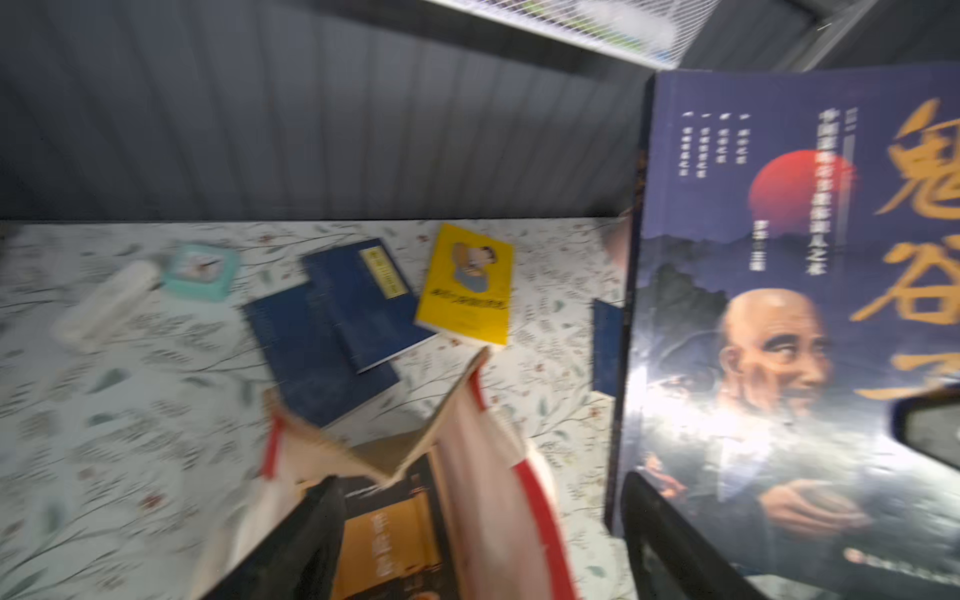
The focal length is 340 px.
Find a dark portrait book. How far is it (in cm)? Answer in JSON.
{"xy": [368, 298], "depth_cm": 48.8}
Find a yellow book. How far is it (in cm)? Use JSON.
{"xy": [465, 298], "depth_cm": 54.2}
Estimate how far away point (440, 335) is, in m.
0.516
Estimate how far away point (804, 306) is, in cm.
14.6
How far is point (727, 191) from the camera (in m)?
0.152
